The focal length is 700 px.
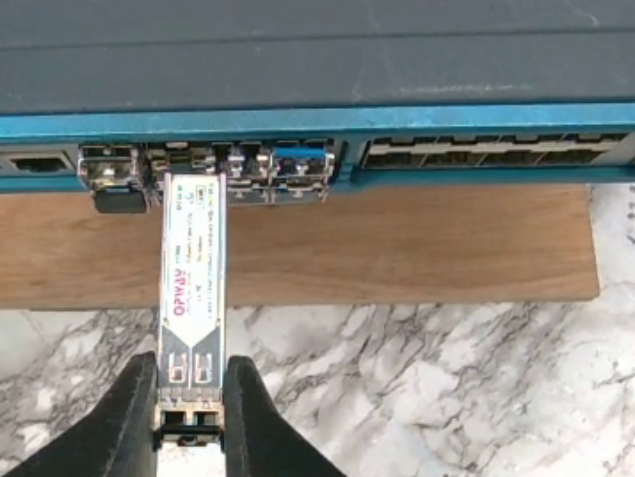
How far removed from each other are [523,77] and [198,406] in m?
0.10

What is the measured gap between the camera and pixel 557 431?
16.88 inches

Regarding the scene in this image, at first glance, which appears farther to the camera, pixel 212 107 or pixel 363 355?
pixel 363 355

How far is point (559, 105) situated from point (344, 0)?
50mm

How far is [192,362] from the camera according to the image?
0.441ft

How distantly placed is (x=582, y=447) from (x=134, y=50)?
37.7 centimetres

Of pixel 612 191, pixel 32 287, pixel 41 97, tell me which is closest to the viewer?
pixel 41 97

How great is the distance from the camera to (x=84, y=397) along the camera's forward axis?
0.42 m

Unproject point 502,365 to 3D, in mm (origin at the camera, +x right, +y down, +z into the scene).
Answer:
(112, 78, 440)

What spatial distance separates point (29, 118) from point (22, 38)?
0.02m

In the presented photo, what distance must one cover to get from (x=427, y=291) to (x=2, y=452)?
28.5 cm

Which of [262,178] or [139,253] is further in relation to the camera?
[139,253]

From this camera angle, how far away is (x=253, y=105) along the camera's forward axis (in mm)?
149

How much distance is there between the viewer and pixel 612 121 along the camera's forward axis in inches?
6.06

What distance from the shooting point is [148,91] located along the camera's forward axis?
0.483ft

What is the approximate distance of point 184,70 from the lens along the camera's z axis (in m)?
0.15

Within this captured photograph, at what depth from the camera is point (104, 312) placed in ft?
1.44

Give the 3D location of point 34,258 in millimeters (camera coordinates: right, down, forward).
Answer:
(-185, 13, 437)

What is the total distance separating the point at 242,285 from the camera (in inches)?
17.23

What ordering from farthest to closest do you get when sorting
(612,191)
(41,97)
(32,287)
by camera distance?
1. (612,191)
2. (32,287)
3. (41,97)

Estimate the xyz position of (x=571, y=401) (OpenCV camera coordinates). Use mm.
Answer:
(152, 98, 435)

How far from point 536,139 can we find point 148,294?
31.3 centimetres

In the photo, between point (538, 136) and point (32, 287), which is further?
point (32, 287)
